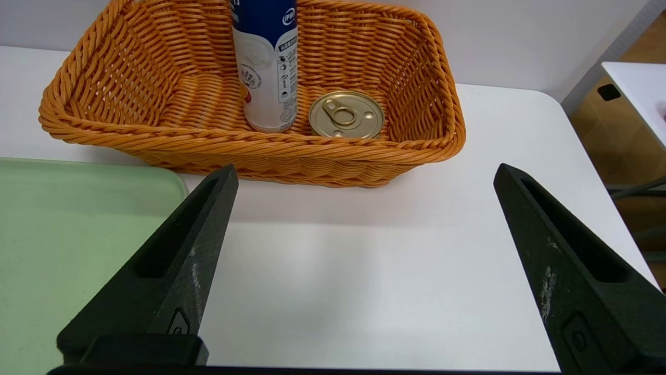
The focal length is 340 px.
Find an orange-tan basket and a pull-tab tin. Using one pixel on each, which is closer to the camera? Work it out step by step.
Orange-tan basket: pixel (260, 151), depth ≈ 22.6 cm
Pull-tab tin: pixel (345, 115), depth ≈ 30.8 cm
Depths: 22.6 < 30.8
Closer: orange-tan basket
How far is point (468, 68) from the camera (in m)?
0.411
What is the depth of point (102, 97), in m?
0.266
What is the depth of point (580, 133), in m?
1.568
